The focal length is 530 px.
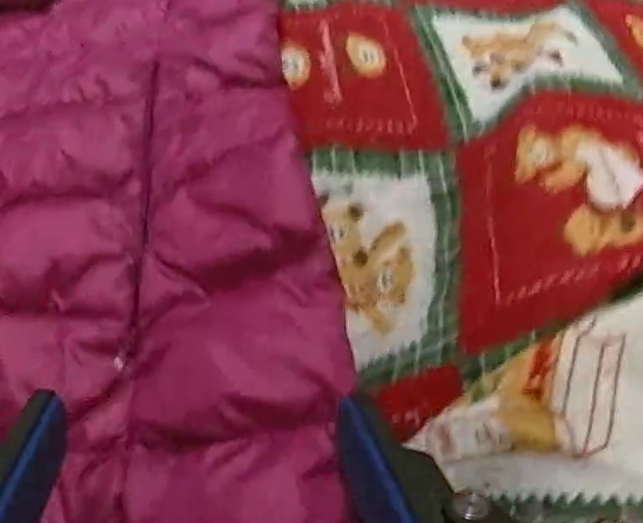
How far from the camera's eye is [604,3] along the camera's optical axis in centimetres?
22.3

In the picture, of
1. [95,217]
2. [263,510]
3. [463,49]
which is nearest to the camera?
[263,510]

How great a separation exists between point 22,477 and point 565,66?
218mm

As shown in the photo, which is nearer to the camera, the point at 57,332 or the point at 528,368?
the point at 528,368

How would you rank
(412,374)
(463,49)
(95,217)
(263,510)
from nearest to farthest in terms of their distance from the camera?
(263,510) < (412,374) < (95,217) < (463,49)

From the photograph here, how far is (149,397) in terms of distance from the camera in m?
0.14

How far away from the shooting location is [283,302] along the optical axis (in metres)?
0.15

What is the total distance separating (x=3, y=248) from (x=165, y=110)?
3.22 inches

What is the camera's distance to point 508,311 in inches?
5.19

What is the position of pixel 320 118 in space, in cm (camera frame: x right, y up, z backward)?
(0.1, 5.6, -20.5)

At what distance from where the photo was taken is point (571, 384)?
109 mm

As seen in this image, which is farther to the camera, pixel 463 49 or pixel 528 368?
pixel 463 49

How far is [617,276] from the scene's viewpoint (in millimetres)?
120

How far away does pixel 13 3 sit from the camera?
0.25 metres

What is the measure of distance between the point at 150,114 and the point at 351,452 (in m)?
0.15

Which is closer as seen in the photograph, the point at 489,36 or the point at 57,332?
the point at 57,332

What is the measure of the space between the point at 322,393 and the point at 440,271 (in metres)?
0.06

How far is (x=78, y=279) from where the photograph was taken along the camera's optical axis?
0.16 m

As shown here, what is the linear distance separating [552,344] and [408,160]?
0.326 feet

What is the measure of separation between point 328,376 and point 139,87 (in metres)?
0.14

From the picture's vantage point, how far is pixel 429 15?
0.790 feet

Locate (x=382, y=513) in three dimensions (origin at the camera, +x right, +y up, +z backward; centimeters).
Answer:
(1.3, -4.5, -8.8)

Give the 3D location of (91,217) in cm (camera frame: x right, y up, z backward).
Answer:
(-7.9, 1.6, -17.0)
